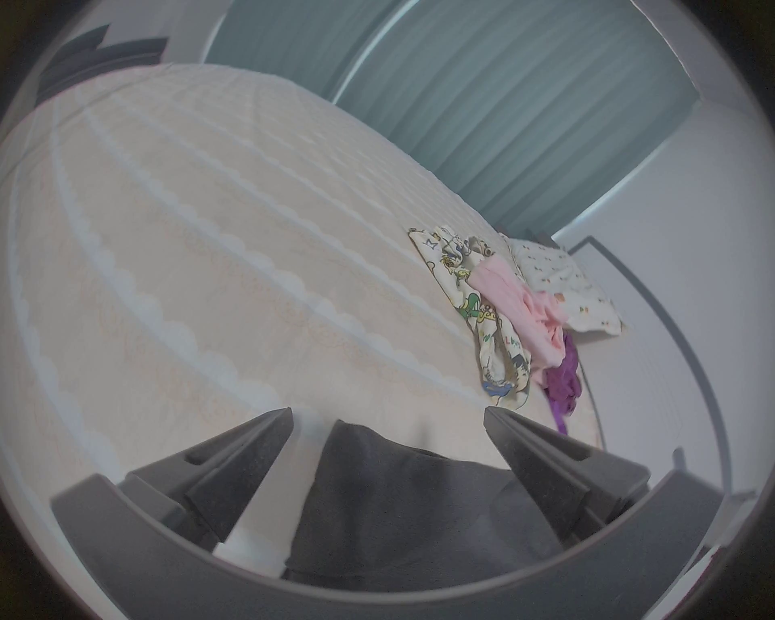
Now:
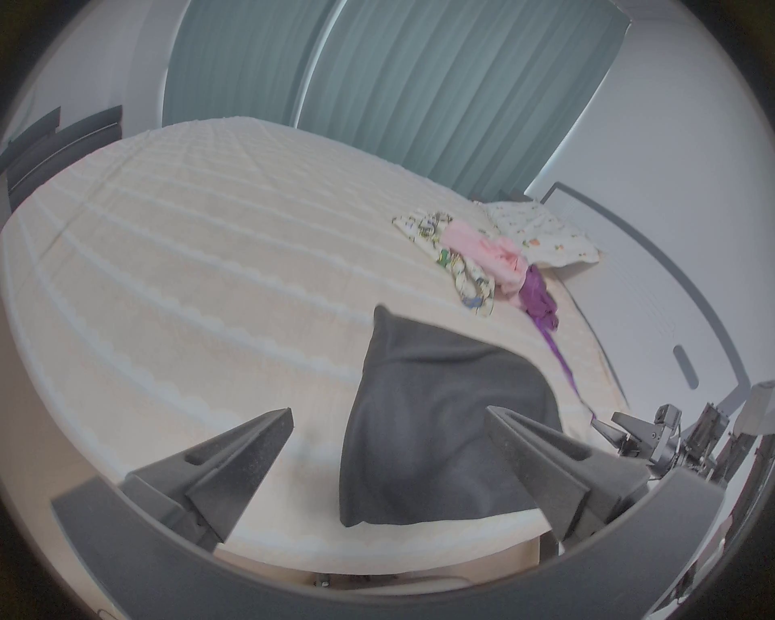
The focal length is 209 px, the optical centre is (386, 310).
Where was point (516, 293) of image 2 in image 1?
[541, 369]
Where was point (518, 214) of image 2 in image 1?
[544, 260]
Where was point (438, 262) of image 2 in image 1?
[460, 310]
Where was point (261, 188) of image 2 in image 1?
[238, 142]
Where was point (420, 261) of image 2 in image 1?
[435, 304]
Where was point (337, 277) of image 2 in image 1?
[277, 319]
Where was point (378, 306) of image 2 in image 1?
[333, 420]
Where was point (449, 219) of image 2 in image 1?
[487, 253]
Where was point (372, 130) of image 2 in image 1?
[411, 129]
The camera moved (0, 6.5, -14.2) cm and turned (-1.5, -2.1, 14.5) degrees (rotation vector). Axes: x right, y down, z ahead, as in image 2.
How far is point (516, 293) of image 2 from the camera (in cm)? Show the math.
In image 1: (541, 369)
Lens distortion: too large to triangulate
Estimated depth: about 46.4 cm
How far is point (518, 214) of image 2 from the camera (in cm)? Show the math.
In image 1: (544, 260)
Lens distortion: too large to triangulate
Estimated depth: about 98.3 cm
